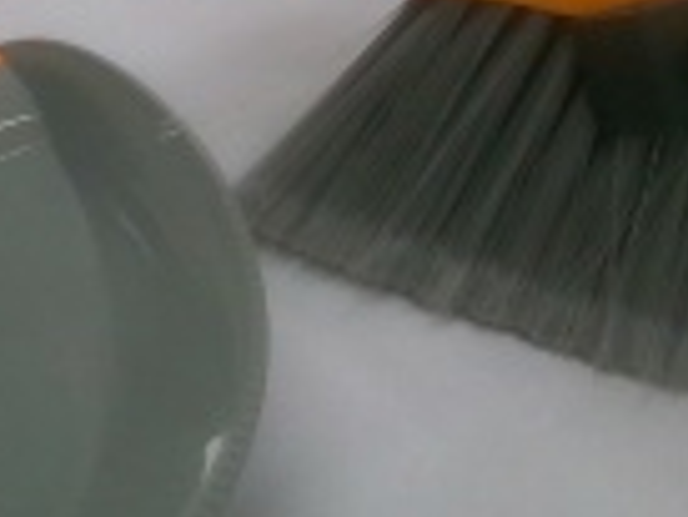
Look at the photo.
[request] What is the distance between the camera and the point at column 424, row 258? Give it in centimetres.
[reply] 22.4 centimetres
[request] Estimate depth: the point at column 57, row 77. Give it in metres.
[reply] 0.226 metres
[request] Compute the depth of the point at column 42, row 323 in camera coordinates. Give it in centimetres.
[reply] 19.6 centimetres
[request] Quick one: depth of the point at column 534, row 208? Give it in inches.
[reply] 8.6 inches
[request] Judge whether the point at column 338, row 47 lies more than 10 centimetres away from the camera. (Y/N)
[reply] Y
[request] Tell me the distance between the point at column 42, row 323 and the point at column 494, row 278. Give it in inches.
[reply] 3.5 inches
